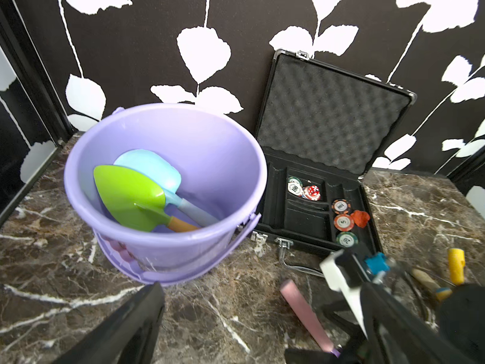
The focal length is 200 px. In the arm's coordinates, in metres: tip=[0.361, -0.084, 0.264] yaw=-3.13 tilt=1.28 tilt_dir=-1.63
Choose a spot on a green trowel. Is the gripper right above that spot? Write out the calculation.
Green trowel: at (132, 198)
Going straight down, the gripper lands at: (215, 363)
Gap right in the picture: about -0.140 m
Gap up in the picture: about 0.142 m
Picture right, in the arm's axes = (cos(yaw), sin(yaw)) = (cos(-3.13), sin(-3.13)) = (-1.000, -0.012)
Picture up, in the arm's axes = (-sin(yaw), cos(yaw)) = (0.012, -1.000)
Move = gap right * picture right + gap up * picture up = -0.140 * (-1.000, -0.012) + 0.142 * (0.012, -1.000) = (0.142, -0.140) m
Target = tip + move = (0.361, -0.084) + (0.142, -0.140) = (0.503, -0.224) m
Length of the move = sqrt(0.142^2 + (-0.140)^2) = 0.199 m
Lined up (within 0.02 m)? 0.199 >= 0.02, so no
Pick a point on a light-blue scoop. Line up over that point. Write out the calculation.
Light-blue scoop: at (151, 166)
Going straight down, the gripper lands at: (215, 363)
Gap right in the picture: about -0.131 m
Gap up in the picture: about 0.187 m
Picture right, in the arm's axes = (cos(yaw), sin(yaw)) = (cos(-3.13), sin(-3.13)) = (-1.000, -0.012)
Picture up, in the arm's axes = (-sin(yaw), cos(yaw)) = (0.012, -1.000)
Move = gap right * picture right + gap up * picture up = -0.131 * (-1.000, -0.012) + 0.187 * (0.012, -1.000) = (0.133, -0.185) m
Target = tip + move = (0.361, -0.084) + (0.133, -0.185) = (0.494, -0.269) m
Length of the move = sqrt(0.133^2 + (-0.185)^2) = 0.228 m
Lined up to begin with (within 0.02 m)? 0.228 >= 0.02, so no
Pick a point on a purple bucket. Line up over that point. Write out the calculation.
Purple bucket: at (211, 141)
Going straight down, the gripper lands at: (215, 363)
Gap right in the picture: about -0.056 m
Gap up in the picture: about 0.240 m
Picture right, in the arm's axes = (cos(yaw), sin(yaw)) = (cos(-3.13), sin(-3.13)) = (-1.000, -0.012)
Picture up, in the arm's axes = (-sin(yaw), cos(yaw)) = (0.012, -1.000)
Move = gap right * picture right + gap up * picture up = -0.056 * (-1.000, -0.012) + 0.240 * (0.012, -1.000) = (0.059, -0.239) m
Target = tip + move = (0.361, -0.084) + (0.059, -0.239) = (0.420, -0.323) m
Length of the move = sqrt(0.059^2 + (-0.239)^2) = 0.246 m
Lined up to begin with (within 0.02 m)? 0.246 >= 0.02, so no
